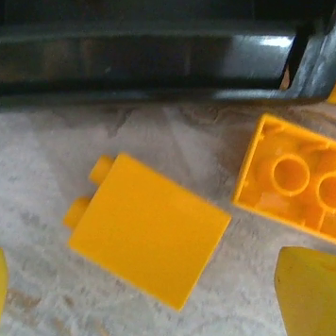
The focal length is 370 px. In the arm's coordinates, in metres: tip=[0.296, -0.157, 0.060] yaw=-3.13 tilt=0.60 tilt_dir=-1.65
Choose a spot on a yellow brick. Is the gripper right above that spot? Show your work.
Yellow brick: at (147, 227)
Going straight down, the gripper lands at: (138, 258)
Gap right in the picture ≈ 0.003 m
Gap up in the picture ≈ 0.008 m
Picture right, in the arm's axes = (cos(yaw), sin(yaw)) = (cos(-3.13), sin(-3.13)) = (-1.000, -0.012)
Picture up, in the arm's axes = (-sin(yaw), cos(yaw)) = (0.012, -1.000)
Move = gap right × picture right + gap up × picture up = 0.003 × (-1.000, -0.012) + 0.008 × (0.012, -1.000) = (-0.003, -0.008) m
Goal = tip + move = (0.296, -0.157) + (-0.003, -0.008) = (0.293, -0.165) m
Distance to move = √((-0.003)² + (-0.008)²) = 0.009 m
Lined up (within 0.02 m)? 0.009 < 0.02, so yes
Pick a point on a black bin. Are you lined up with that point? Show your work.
Black bin: at (131, 62)
Going straight down, the gripper lands at: (138, 258)
Gap right in the picture ≈ -0.001 m
Gap up in the picture ≈ 0.055 m
Picture right, in the arm's axes = (cos(yaw), sin(yaw)) = (cos(-3.13), sin(-3.13)) = (-1.000, -0.012)
Picture up, in the arm's axes = (-sin(yaw), cos(yaw)) = (0.012, -1.000)
Move = gap right × picture right + gap up × picture up = -0.001 × (-1.000, -0.012) + 0.055 × (0.012, -1.000) = (0.002, -0.055) m
Goal = tip + move = (0.296, -0.157) + (0.002, -0.055) = (0.298, -0.212) m
Distance to move = √(0.002² + (-0.055)²) = 0.055 m
Lined up (within 0.02 m)? 0.055 ≥ 0.02, so no
